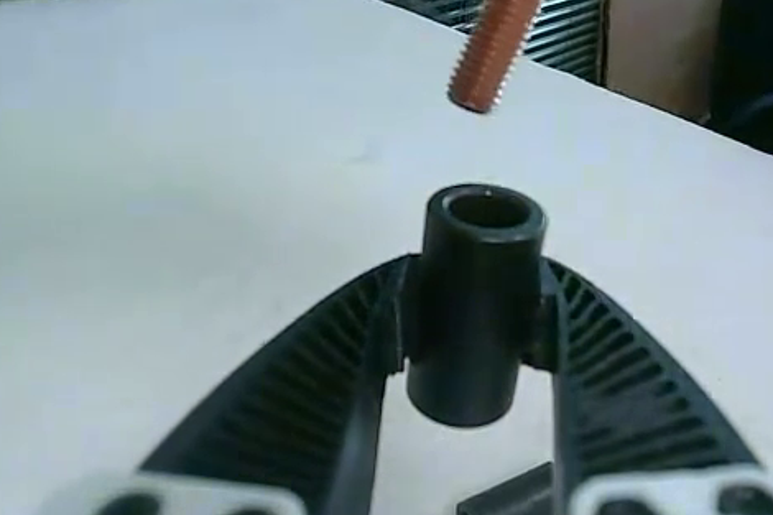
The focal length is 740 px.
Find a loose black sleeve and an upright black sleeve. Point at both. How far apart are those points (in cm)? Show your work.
Loose black sleeve: at (509, 512), depth ~ 23.1 cm
Upright black sleeve: at (477, 295), depth ~ 11.9 cm
Gap across the image ~ 8.8 cm
Depth gap = 23.1 - 11.9 = 11.2 cm
Straight-line distance = sqrt(gap across the image**2 + depth gap**2) = sqrt(8.8**2 + 11.2**2) = 14.2 cm
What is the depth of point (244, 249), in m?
0.357
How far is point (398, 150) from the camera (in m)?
0.454
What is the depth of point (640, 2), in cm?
184.8
